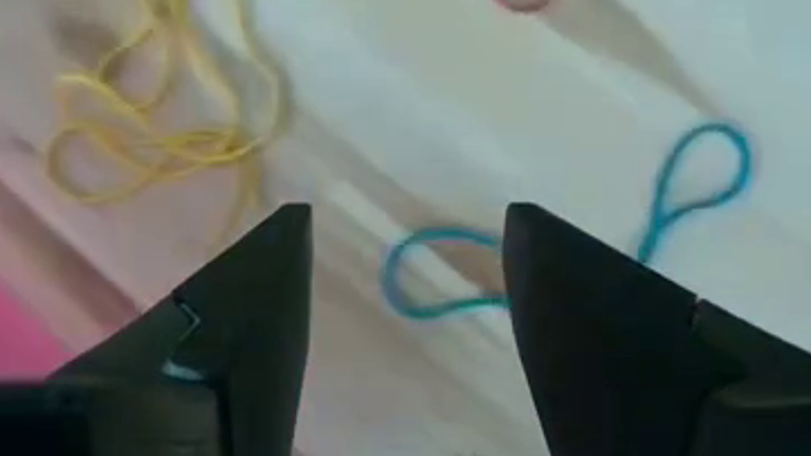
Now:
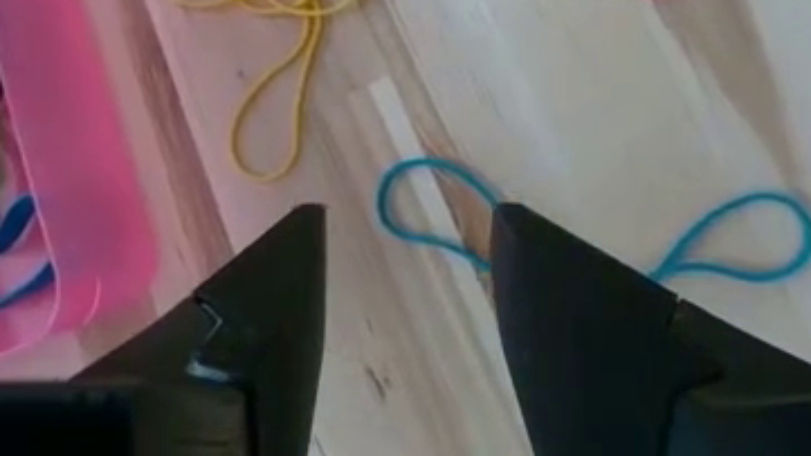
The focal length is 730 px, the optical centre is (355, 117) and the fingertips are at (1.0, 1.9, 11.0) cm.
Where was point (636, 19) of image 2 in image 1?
[529, 34]
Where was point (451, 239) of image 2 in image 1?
[469, 295]
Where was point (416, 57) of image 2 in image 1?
[360, 148]
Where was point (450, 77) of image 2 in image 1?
[403, 153]
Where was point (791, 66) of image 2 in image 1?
[663, 23]
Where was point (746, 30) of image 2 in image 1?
[619, 9]
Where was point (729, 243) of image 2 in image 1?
[691, 181]
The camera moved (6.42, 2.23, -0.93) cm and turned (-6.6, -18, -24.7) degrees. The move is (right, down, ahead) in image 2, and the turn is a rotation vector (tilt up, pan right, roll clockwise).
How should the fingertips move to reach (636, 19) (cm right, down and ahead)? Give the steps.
In image 1: (529, 34)
Lens distortion: small
Corrected for the turn = (529, 34) rotated by (6.6, 18, 24.7) degrees = (841, 79)
Shift in x = 841 - 636 = 205 px
Pixels from centre = 841 - 355 = 486 px
Depth = (focal length · move right - pixels from centre · move ahead) / shift = (730 · 6.42 - 486 · (-0.93)) / 205 = (4686.6 - (-451.98)) / 205 = 5138.58 / 205 = 25.1 cm
Right of the camera = (x - centre x) · depth / focal length = (636 - 355) · 25.1 / 730 = 9.7 cm
Down from the camera = (y - centre y) · depth / focal length = (19 - 117) · 25.1 / 730 = -3.4 cm
From the fingertips = (right, down, depth) - fingertips = (9.7, -3.4, 25.1) - (1.0, 1.9, 11.0) = (8.7, -5.3, 14.1) cm
Between the fingers? no
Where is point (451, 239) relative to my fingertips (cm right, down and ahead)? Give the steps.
In image 1: (469, 295)
Lens distortion: small
Corrected for the turn = (469, 295) rotated by (6.6, 18, 24.7) degrees = (634, 305)
Shift in x = 634 - 451 = 183 px
Pixels from centre = 634 - 355 = 279 px
Depth = (focal length · move right - pixels from centre · move ahead) / shift = (730 · 6.42 - 279 · (-0.93)) / 183 = (4686.6 - (-259.47)) / 183 = 4946.07 / 183 = 27.0 cm
Right of the camera = (x - centre x) · depth / focal length = (451 - 355) · 27.0 / 730 = 3.6 cm
Down from the camera = (y - centre y) · depth / focal length = (239 - 117) · 27.0 / 730 = 4.5 cm
From the fingertips = (right, down, depth) - fingertips = (3.6, 4.5, 27.0) - (1.0, 1.9, 11.0) = (2.6, 2.6, 16.0) cm
Between the fingers? no
